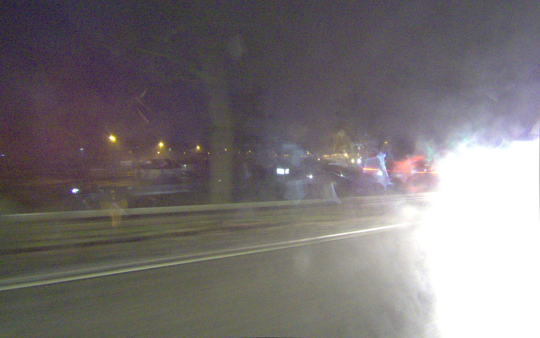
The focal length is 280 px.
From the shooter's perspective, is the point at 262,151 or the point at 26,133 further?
the point at 262,151

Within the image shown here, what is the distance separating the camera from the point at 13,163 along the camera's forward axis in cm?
888

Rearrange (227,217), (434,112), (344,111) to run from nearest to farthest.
(227,217)
(434,112)
(344,111)

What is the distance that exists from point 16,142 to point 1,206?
2.93 m

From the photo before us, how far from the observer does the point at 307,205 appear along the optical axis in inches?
267

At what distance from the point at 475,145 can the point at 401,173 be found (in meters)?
27.7

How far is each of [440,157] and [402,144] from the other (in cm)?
894

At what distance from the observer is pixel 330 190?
13267 mm

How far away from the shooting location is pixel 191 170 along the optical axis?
1033 cm

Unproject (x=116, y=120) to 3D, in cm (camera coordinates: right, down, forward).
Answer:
(-651, -203, 1157)

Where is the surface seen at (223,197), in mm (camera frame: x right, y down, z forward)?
(-1172, 615, 6624)

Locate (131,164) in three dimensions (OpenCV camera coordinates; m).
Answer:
(-5.35, -0.24, 10.51)

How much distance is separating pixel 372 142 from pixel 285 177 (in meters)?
6.84

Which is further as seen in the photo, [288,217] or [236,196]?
[236,196]

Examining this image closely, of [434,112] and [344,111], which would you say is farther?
[344,111]

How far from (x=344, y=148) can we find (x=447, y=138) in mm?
5534

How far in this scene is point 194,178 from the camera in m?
9.88

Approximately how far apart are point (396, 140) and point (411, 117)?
27.3 ft

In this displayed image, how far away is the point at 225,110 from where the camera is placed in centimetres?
640

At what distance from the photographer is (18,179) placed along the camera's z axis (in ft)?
29.6

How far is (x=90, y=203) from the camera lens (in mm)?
7849

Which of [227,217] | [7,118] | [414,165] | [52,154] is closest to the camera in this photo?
[227,217]

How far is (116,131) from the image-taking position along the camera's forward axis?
467 inches
